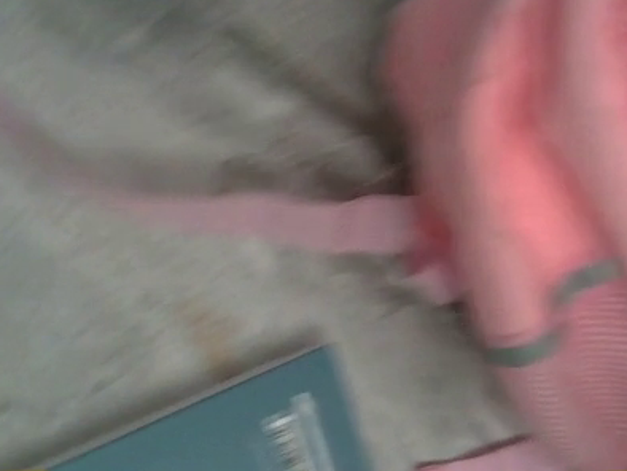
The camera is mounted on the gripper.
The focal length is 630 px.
Would pixel 369,123 be more than 0.2 m from the camera in this shot?
a) Yes b) No
a) Yes

Taking 0.4 m as the threshold, is the flat pink webbing strap at 263,221 beyond it from the camera?
a) Yes b) No
b) No

Let me know the depth of pixel 546,26.
a) 0.19 m b) 0.13 m
a) 0.19 m

